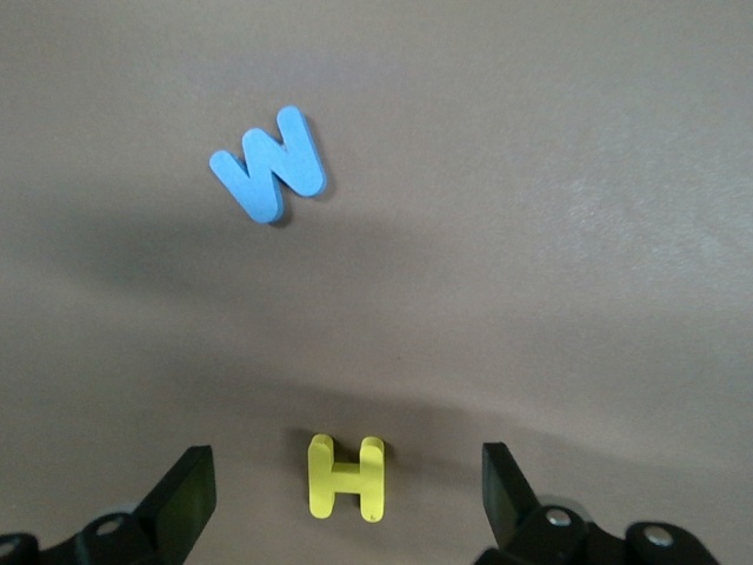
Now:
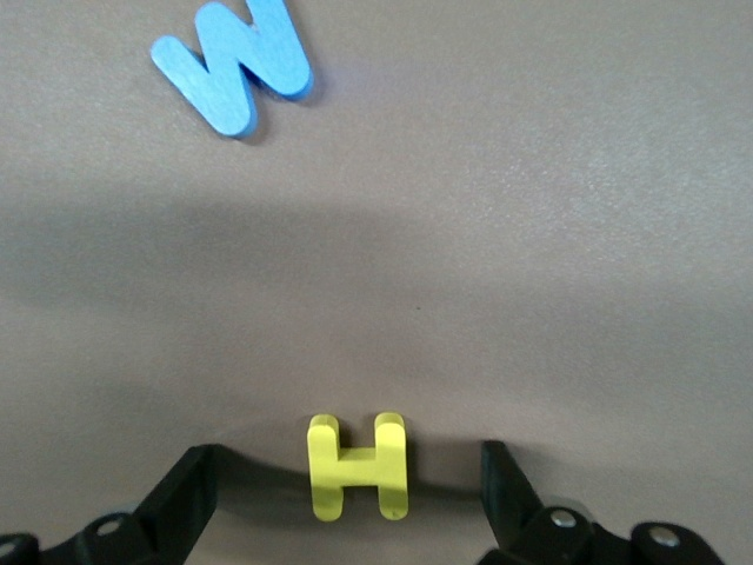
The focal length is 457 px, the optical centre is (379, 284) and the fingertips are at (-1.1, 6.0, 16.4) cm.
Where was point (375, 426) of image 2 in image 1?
[361, 446]
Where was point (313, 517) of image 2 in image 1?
[309, 513]
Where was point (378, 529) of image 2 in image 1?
[359, 527]
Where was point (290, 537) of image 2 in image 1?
[287, 529]
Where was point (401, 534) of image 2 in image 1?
[378, 533]
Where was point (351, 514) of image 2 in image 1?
[338, 514]
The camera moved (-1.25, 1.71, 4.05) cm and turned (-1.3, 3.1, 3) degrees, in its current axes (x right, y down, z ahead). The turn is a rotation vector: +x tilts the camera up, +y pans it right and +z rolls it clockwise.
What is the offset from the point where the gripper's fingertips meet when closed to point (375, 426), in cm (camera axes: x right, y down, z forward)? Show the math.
Match in image 1: (361, 446)
Lens distortion: small
Without the rotation = (361, 446) rotated by (1.3, -3.1, -3) degrees = (345, 436)
Parallax in x = 345 − 375 = -30 px
Pixels from centre = 345 − 379 = -34 px
Depth = (focal length × move right − pixels from centre × move ahead) ÷ parallax = (457 × (-1.25) − (-34) × 4.05) ÷ (-30) = (-571.25 − (-137.7)) ÷ (-30) = -433.55 ÷ (-30) = 14.5 cm
Right of the camera = (x − centre x) × depth ÷ focal length = (375 − 379) × 14.5 ÷ 457 = -0.1 cm
Down from the camera = (y − centre y) × depth ÷ focal length = (426 − 284) × 14.5 ÷ 457 = 4.5 cm
Offset = (right, down, depth) − fingertips = (-0.1, 4.5, 14.5) − (-1.1, 6.0, 16.4) = (1.0, -1.5, -1.9) cm
Would closing now pinch that exact spot? maybe
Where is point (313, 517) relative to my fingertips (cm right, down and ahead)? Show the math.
Match in image 1: (309, 513)
Lens distortion: small
Without the rotation = (309, 513) rotated by (1.3, -3.1, -3) degrees = (296, 506)
Parallax in x = 296 − 313 = -17 px
Pixels from centre = 296 − 379 = -83 px
Depth = (focal length × move right − pixels from centre × move ahead) ÷ parallax = (457 × (-1.25) − (-83) × 4.05) ÷ (-17) = (-571.25 − (-336.15)) ÷ (-17) = -235.1 ÷ (-17) = 13.8 cm
Right of the camera = (x − centre x) × depth ÷ focal length = (313 − 379) × 13.8 ÷ 457 = -2.0 cm
Down from the camera = (y − centre y) × depth ÷ focal length = (517 − 284) × 13.8 ÷ 457 = 7.0 cm
Offset = (right, down, depth) − fingertips = (-2.0, 7.0, 13.8) − (-1.1, 6.0, 16.4) = (-0.9, 1.0, -2.6) cm
Would closing now pinch that exact spot? maybe
